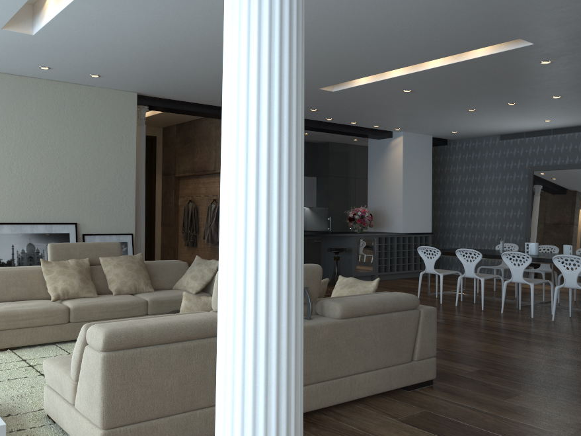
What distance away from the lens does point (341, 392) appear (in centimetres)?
383

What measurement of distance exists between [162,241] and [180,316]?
28.4 ft

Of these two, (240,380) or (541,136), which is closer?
(240,380)

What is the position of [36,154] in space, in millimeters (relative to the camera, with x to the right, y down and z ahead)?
(-3252, -815, 7563)

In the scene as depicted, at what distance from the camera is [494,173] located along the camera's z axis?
1222 cm

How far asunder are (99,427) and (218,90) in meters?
5.95

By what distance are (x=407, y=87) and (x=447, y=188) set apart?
5.82m

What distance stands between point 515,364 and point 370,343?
1823mm

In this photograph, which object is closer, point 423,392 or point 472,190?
point 423,392

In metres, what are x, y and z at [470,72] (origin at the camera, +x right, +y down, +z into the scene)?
(2.15, -1.74, 6.92)

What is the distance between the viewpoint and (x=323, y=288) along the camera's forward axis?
165 inches

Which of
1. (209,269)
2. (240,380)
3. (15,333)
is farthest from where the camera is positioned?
(209,269)

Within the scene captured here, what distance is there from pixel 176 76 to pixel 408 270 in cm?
680

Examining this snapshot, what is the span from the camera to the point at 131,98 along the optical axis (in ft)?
27.3

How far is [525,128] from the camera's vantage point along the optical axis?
11154mm

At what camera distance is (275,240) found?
1122 millimetres

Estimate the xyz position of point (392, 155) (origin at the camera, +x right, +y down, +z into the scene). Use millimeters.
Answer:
(2106, -1299, 12061)

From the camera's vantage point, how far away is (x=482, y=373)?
15.7 ft

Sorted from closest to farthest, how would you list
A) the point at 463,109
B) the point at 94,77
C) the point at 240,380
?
the point at 240,380
the point at 94,77
the point at 463,109

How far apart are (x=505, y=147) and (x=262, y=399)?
11917 millimetres

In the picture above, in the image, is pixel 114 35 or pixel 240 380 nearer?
pixel 240 380

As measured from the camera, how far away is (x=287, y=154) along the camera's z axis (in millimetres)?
1133

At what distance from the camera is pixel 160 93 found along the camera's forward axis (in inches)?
332
